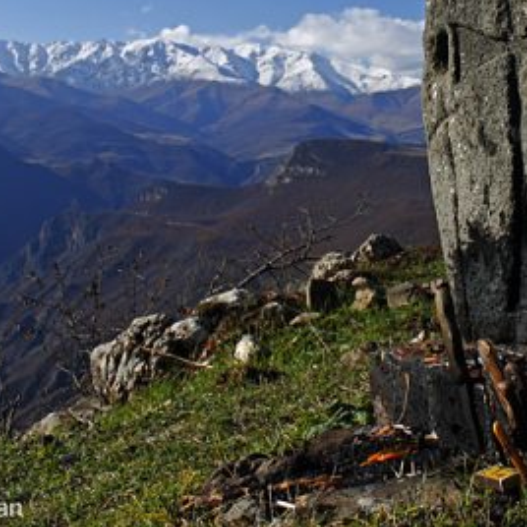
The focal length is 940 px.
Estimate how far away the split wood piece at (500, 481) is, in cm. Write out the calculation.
Endpoints: (473, 475), (521, 483)
True size ≈ 18.8 cm
Size in the image = √((521 − 473)² + (483 − 475)²) = 49 px
Distance = focal length × true size / size in the image = 940 × 18.8 / 49 = 360.7 cm
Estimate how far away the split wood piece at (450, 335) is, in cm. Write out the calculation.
Endpoints: (437, 280), (461, 379)
True size ≈ 38.2 cm
Size in the image = √((461 − 437)² + (379 − 280)²) = 102 px
Distance = focal length × true size / size in the image = 940 × 38.2 / 102 = 352.0 cm
